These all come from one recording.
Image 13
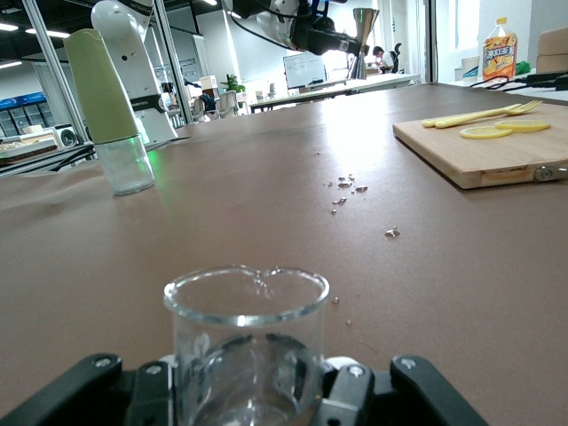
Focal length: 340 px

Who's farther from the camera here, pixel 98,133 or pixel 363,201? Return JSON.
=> {"answer": "pixel 98,133"}
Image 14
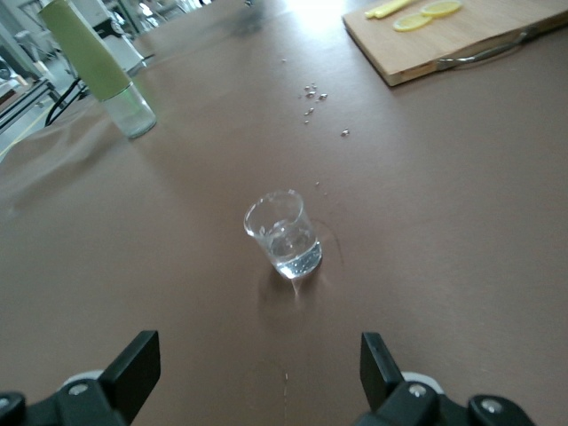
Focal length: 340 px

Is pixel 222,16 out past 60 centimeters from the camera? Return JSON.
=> {"answer": true}
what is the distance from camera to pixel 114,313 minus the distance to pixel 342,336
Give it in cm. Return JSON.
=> {"answer_cm": 9.9}
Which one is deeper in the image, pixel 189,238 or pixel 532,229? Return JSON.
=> {"answer": "pixel 189,238"}
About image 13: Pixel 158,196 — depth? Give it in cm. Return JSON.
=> {"answer_cm": 49.5}
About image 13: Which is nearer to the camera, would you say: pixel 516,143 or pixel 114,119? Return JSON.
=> {"answer": "pixel 516,143"}
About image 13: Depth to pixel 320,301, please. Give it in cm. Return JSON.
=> {"answer_cm": 13.0}
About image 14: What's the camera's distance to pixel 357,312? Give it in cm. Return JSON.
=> {"answer_cm": 24.8}
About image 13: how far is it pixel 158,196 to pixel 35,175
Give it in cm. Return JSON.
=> {"answer_cm": 59.9}
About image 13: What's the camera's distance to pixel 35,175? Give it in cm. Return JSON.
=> {"answer_cm": 87.3}
